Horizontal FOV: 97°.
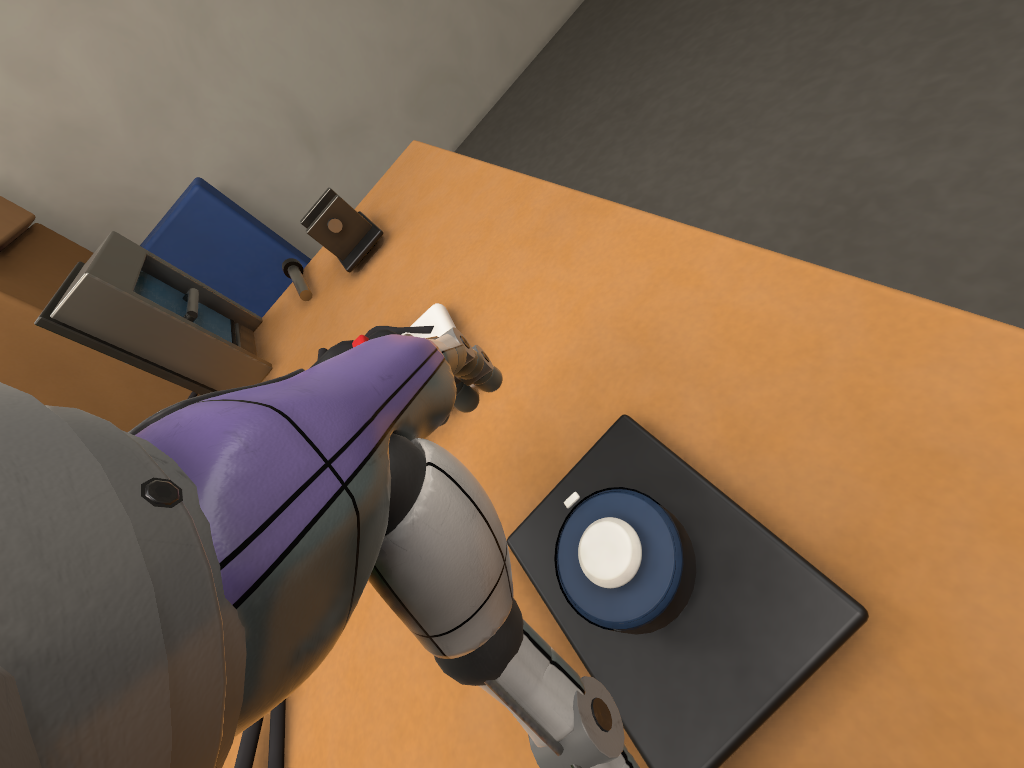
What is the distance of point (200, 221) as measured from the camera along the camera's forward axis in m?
1.919

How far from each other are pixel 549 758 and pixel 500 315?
414mm

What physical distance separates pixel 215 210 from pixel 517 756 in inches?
90.51

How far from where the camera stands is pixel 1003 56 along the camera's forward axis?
1042 millimetres

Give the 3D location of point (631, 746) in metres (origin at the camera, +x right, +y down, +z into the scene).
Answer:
(0.065, 0.196, 0.244)

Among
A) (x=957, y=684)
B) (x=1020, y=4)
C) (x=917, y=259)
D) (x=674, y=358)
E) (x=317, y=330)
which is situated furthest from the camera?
(x=1020, y=4)

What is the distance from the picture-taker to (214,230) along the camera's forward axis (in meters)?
1.958

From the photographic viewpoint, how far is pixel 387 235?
0.770 metres

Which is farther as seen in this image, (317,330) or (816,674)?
(317,330)

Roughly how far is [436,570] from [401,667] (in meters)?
0.330

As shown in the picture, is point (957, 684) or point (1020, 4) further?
point (1020, 4)

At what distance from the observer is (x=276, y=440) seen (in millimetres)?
66

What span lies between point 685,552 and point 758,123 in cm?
160.6

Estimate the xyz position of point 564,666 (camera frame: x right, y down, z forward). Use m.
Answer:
(0.013, 0.068, 0.109)

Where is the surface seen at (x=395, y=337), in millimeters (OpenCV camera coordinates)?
(-34, -13, 130)

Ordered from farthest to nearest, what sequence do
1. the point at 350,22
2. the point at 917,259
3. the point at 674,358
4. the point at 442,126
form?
the point at 442,126, the point at 350,22, the point at 917,259, the point at 674,358

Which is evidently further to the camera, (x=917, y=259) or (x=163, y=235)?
(x=163, y=235)

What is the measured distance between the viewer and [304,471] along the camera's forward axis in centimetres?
6.5

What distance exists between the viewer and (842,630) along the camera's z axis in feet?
0.672

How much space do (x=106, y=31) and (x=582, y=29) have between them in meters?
2.157

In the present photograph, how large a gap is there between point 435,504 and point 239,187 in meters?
2.741

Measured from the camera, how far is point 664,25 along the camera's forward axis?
196.4 centimetres

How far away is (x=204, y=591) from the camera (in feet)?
0.153
